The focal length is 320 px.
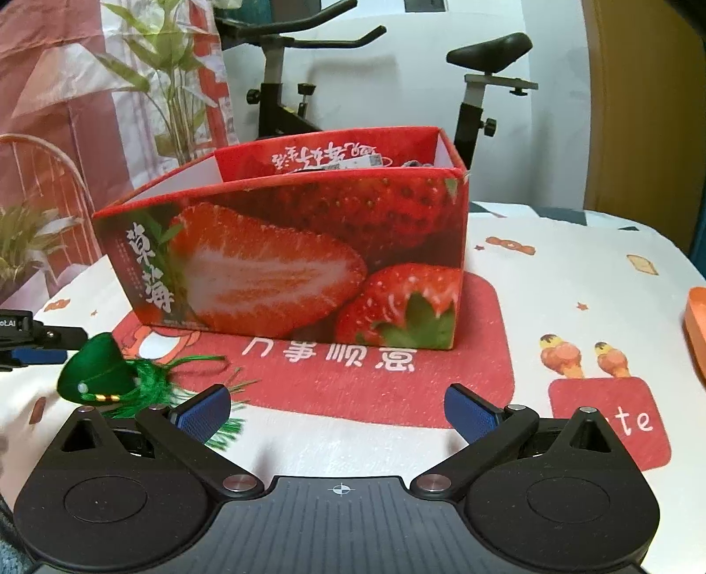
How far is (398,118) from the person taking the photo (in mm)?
1018

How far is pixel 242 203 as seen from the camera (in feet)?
0.634

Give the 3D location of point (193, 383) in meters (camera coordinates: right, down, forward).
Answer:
(-0.111, 0.058, 0.234)

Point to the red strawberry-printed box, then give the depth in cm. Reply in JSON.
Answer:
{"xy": [287, 265], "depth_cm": 21.4}

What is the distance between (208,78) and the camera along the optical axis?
0.663 m

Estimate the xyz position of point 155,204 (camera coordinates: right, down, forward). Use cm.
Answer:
(-13.5, -7.7, 20.9)

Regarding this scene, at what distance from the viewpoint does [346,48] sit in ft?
2.977

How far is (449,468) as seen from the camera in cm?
6.1

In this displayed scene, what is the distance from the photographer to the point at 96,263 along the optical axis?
19.31 inches

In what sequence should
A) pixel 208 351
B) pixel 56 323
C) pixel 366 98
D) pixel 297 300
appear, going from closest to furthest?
pixel 297 300 → pixel 208 351 → pixel 56 323 → pixel 366 98

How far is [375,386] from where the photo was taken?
214 millimetres

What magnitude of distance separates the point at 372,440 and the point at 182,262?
189mm

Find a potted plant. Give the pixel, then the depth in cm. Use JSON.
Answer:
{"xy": [177, 88], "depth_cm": 58.0}

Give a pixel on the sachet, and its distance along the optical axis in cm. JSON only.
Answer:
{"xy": [95, 371], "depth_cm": 18.1}

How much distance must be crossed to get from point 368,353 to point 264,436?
95 mm

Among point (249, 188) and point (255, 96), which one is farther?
point (255, 96)

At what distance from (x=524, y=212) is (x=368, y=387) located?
39.7 cm

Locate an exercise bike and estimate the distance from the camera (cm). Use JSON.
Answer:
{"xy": [271, 112], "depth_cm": 86.3}

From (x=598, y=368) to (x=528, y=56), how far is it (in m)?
1.154

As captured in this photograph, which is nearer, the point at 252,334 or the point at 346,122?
the point at 252,334

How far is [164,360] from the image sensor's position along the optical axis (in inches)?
10.22
